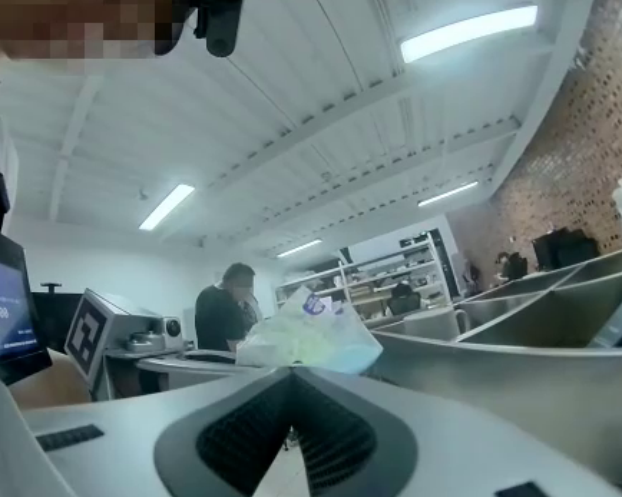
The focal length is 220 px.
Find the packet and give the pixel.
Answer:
(307, 334)

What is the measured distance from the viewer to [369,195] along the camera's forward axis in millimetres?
3617

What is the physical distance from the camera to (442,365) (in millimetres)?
190

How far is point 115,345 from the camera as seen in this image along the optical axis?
11.6 cm

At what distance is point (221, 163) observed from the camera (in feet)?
7.592

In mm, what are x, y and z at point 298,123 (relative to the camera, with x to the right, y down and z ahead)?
(-111, -1278, 2049)

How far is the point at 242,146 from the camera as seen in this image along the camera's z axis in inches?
85.36

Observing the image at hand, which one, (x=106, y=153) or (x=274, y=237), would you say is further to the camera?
(x=274, y=237)

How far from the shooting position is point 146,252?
3.044m

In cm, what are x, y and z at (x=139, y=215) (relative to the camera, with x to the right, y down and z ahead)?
(-257.4, -52.2, 270.7)

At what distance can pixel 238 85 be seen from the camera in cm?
147.7

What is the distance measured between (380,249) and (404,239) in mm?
489

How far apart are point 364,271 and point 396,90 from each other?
297.2 centimetres

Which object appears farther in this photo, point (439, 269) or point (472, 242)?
point (472, 242)

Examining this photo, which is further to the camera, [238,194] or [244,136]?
[238,194]

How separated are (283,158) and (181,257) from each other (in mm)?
2574

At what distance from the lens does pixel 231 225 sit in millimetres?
3765

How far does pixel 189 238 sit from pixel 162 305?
4.466 ft
